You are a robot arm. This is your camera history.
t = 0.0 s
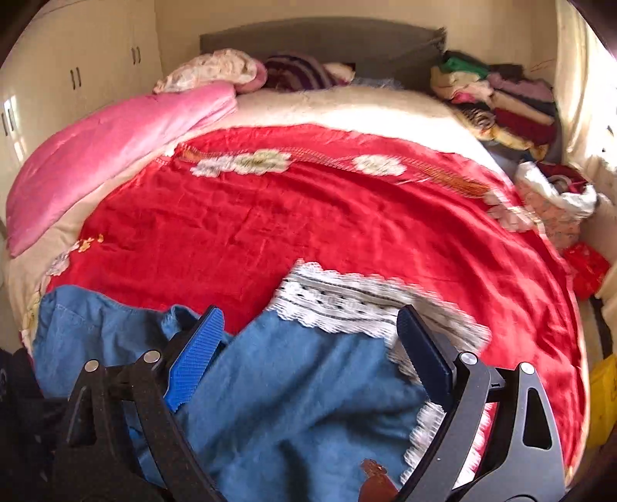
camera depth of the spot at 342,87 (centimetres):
124.2
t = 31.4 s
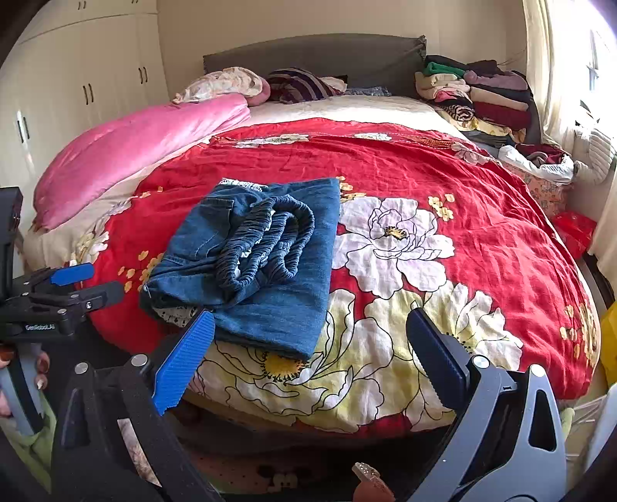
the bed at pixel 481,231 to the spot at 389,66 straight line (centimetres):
203.6
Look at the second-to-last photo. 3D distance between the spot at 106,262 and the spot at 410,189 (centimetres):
48.7
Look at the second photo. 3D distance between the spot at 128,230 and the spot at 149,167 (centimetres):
47.0
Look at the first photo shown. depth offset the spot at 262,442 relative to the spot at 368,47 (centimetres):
-117.7
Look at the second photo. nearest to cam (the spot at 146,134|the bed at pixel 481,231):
bed at pixel 481,231
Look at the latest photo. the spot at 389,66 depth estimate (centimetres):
151.8
